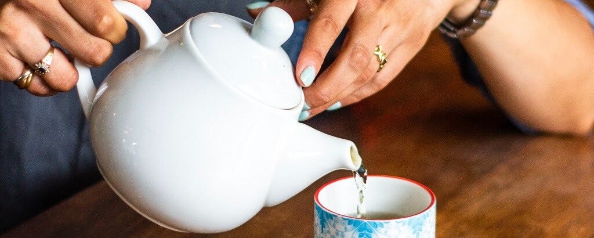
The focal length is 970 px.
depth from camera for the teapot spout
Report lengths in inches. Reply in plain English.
The teapot spout has a depth from the camera of 24.1 inches.
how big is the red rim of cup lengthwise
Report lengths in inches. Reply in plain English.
The actual length of the red rim of cup is close to 3.1 inches.
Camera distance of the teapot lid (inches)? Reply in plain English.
From the lens, the teapot lid is about 22.8 inches away.
